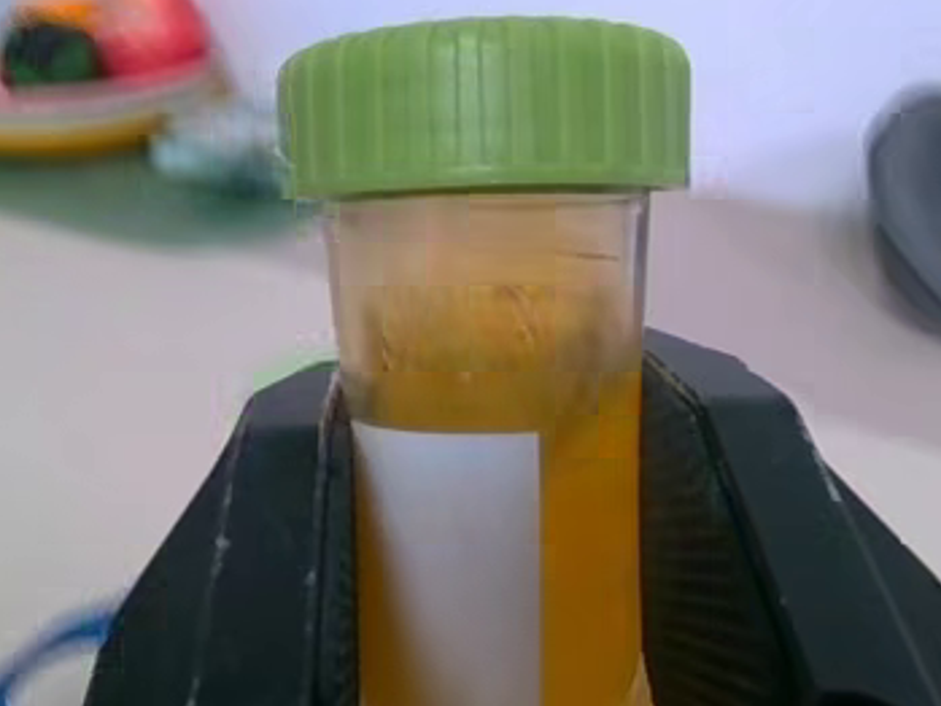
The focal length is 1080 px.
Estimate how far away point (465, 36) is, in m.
0.071
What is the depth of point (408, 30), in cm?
7.2
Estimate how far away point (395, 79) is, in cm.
7.2
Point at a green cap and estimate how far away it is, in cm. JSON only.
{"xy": [457, 101], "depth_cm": 7.2}
